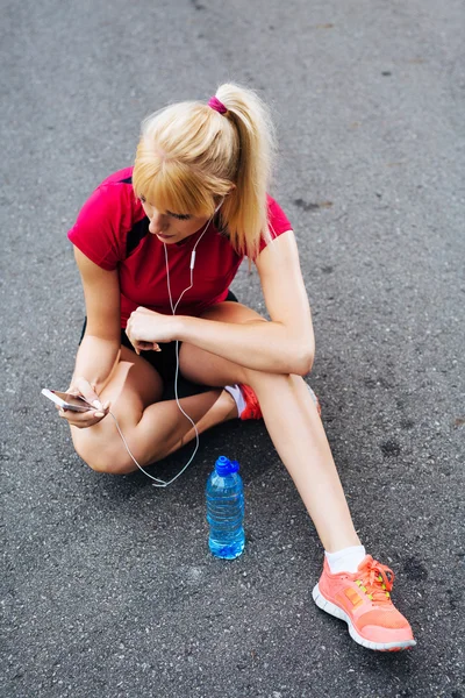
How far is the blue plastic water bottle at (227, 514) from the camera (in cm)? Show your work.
Endpoints: (224, 455), (225, 560)
True size ≈ 35.5 cm
Size in the image = √((225 − 224)² + (560 − 455)²) = 105 px
Focal length ≈ 780 px
Distance from the camera = focal length × true size ÷ size in the image = 780 × 35.5 ÷ 105 = 263.7 cm
